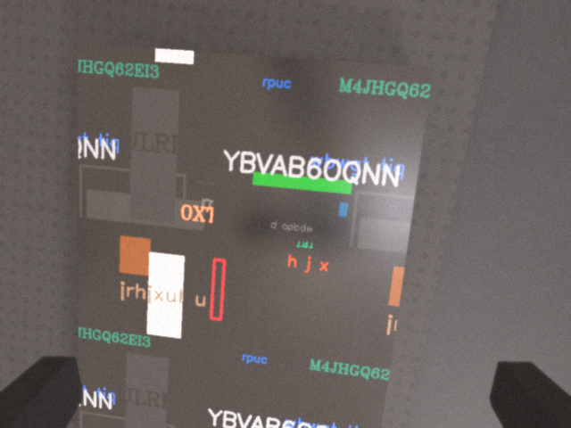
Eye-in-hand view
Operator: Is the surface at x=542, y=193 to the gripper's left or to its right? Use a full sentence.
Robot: The surface at x=542, y=193 is positioned to the gripper's right.
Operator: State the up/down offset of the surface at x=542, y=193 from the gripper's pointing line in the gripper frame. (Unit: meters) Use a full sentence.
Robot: To line the gripper up with the surface at x=542, y=193 in its own frame, it must move 0.013 m up.
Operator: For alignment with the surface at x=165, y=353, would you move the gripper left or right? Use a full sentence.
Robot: Aligning the TCP with the surface at x=165, y=353 requires a shift to the left.
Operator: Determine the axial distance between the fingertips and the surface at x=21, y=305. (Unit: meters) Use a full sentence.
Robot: Only counting the approach direction, the surface at x=21, y=305 is forward of the fingertip plane by 0.122 m.
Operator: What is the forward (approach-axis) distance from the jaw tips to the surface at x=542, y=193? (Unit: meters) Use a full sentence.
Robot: Projected onto the approach axis, the distance from the fingertips to the surface at x=542, y=193 comes to 0.110 m.
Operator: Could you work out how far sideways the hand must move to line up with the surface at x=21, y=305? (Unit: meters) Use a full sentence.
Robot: Measured sideways from the fingers, the position of the surface at x=21, y=305 is 0.158 m left.
